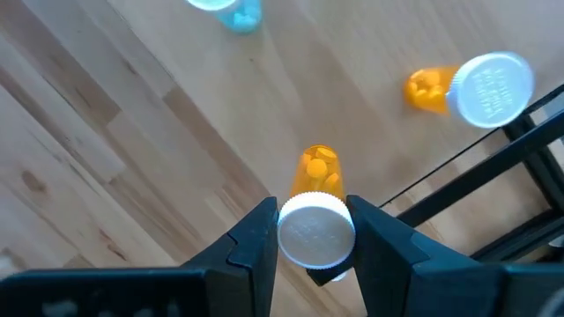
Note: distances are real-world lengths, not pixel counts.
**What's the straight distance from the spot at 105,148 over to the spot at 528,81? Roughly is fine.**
38 cm

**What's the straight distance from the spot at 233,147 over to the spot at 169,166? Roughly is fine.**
19 cm

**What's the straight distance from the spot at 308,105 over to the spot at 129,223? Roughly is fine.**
30 cm

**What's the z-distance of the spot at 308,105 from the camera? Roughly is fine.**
17 cm

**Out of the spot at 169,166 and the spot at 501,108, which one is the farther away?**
the spot at 169,166

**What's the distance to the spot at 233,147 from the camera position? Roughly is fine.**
17 cm

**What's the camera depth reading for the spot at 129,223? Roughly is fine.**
36 cm

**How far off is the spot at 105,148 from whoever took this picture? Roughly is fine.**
33 cm

